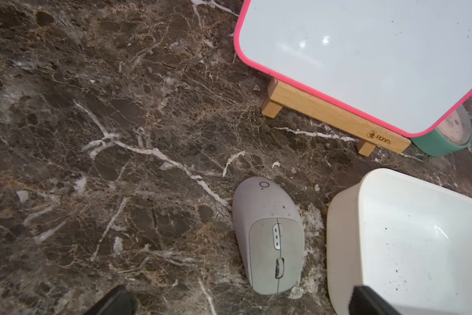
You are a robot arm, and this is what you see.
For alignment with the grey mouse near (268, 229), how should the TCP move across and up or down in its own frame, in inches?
right: 1.0 inches, then down: 2.2 inches

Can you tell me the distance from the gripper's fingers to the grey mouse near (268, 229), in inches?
4.6 inches

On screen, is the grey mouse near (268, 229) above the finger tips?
yes

